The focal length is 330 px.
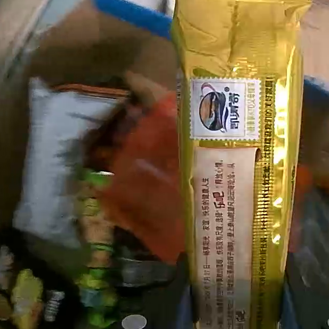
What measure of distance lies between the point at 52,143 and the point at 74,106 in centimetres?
2.9

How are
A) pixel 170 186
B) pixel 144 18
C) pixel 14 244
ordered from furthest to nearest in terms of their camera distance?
pixel 14 244 → pixel 144 18 → pixel 170 186

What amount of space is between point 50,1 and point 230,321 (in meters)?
0.454

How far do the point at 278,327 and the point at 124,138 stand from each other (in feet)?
0.593

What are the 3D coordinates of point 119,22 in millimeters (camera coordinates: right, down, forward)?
(-42, -119, 258)

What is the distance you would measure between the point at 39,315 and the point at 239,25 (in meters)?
0.253

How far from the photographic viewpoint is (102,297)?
0.229 metres

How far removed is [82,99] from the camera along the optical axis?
22.4cm

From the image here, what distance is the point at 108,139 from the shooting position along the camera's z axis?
0.833 feet

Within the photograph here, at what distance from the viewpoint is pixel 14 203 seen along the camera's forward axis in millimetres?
285

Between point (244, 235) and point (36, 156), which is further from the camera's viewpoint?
point (36, 156)

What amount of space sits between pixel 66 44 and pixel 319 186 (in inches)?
10.18

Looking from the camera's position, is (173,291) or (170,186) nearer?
(173,291)

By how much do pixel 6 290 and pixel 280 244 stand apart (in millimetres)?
255

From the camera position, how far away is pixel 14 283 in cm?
24.8

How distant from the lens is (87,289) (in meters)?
0.233

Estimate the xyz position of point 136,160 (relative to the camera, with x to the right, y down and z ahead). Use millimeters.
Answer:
(-20, -3, 229)

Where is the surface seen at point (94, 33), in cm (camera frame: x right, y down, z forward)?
(-6.9, -11.9, 28.3)

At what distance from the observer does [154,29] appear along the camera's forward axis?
244mm

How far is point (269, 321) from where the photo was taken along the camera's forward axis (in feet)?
0.302

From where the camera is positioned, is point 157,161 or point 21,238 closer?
point 157,161

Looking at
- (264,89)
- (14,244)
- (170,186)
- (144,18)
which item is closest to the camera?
(264,89)

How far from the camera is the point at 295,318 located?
7.5 cm
